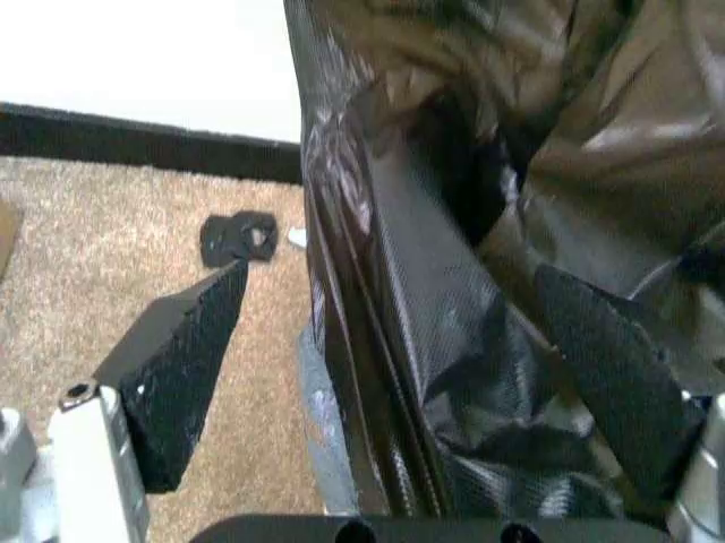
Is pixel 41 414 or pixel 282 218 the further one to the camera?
pixel 282 218

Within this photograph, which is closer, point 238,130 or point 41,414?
point 41,414

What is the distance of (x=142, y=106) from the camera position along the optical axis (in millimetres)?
401

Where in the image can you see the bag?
(454, 338)

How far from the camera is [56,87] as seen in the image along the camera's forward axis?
0.374 meters

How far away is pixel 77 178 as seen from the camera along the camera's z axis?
1.369 ft

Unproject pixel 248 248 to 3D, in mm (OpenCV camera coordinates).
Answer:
(-131, -25, 433)

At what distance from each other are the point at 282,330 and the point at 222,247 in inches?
4.12

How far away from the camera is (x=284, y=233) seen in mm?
460

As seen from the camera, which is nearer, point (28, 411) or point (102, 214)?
point (28, 411)

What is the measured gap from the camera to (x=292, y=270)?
0.438 metres

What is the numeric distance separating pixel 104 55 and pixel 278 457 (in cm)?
34.1

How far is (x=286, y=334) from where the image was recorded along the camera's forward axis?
1.321 feet

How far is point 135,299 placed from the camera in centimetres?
37.4

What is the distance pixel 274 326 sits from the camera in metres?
0.404

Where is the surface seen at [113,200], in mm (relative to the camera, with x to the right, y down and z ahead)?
(-281, -65, 417)

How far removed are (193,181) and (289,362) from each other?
21.6 centimetres

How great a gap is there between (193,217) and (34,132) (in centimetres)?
17.5
